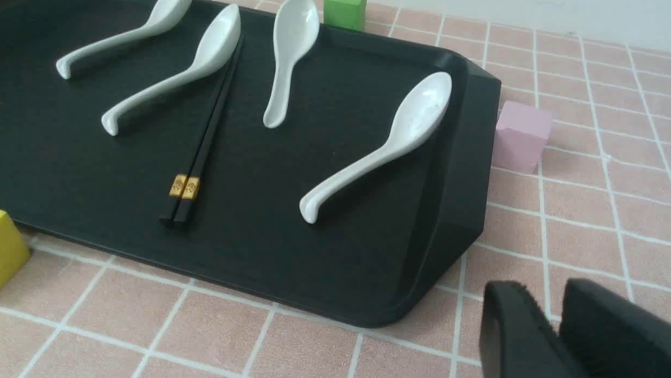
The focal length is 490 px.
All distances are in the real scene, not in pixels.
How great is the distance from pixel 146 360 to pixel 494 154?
262 mm

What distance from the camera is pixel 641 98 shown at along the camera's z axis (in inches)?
17.08

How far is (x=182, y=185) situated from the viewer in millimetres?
324

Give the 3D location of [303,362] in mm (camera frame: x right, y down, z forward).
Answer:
(-16, 88, 248)

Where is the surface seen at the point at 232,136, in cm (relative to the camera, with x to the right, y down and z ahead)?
(-7.6, -3.9, 36.8)

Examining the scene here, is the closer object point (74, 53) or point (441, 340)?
point (441, 340)

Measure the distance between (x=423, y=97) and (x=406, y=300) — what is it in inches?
6.97

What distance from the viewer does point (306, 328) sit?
0.859 ft

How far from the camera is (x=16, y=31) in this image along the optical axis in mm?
431

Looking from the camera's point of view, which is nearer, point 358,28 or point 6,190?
point 6,190

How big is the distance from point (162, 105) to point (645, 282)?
0.356 m

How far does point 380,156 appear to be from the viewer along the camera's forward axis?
0.331 m

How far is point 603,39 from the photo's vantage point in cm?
51.0

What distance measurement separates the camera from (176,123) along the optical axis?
375 millimetres

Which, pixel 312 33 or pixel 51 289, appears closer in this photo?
pixel 51 289

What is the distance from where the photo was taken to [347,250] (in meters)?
0.296

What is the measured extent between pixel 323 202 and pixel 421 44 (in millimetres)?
202
